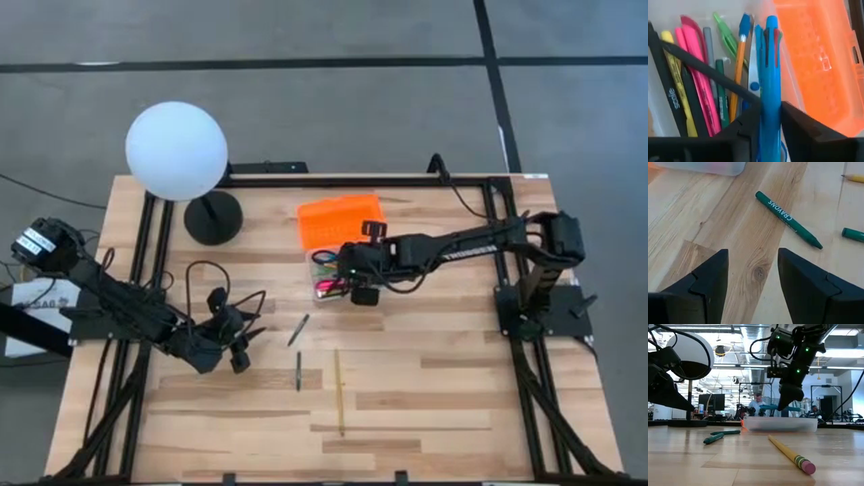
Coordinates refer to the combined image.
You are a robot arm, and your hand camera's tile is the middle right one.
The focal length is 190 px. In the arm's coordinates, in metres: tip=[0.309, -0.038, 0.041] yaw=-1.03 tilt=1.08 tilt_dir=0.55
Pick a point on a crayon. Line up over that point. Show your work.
Crayon: pixel (788, 219)
Spot straight below the gripper: (750, 293)
Error right in the picture ≈ 0.040 m
Error up in the picture ≈ 0.069 m
Picture right, in the arm's axes = (cos(yaw), sin(yaw)) = (cos(-1.03), sin(-1.03)) = (0.515, -0.857)
Picture up, in the arm's axes = (-sin(yaw), cos(yaw)) = (0.857, 0.515)
Move = error right × picture right + error up × picture up = 0.040 × (0.515, -0.857) + 0.069 × (0.857, 0.515) = (0.080, 0.001) m
Target = tip + move = (0.309, -0.038) + (0.080, 0.001) = (0.389, -0.037) m
Length of the move = √(0.080² + 0.001²) = 0.080 m
Lined up to begin with (within 0.02 m)? 0.080 ≥ 0.02, so no
